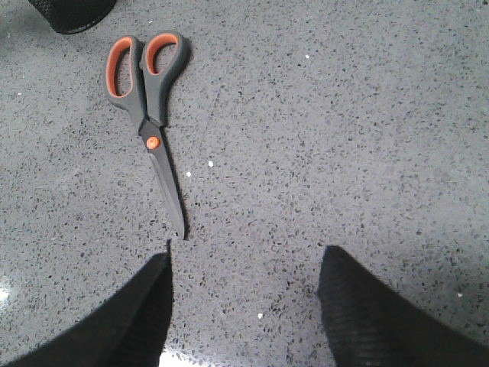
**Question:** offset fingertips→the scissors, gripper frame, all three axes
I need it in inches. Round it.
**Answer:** 3 inches to the left, 1 inch up and 8 inches forward.

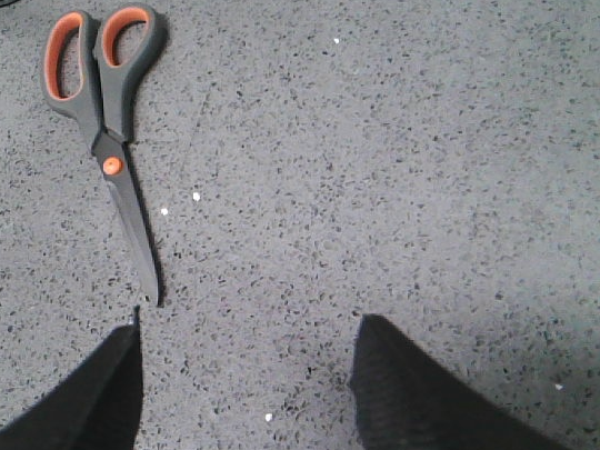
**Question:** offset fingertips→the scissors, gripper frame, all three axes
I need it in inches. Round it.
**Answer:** 3 inches to the left, 1 inch up and 8 inches forward.

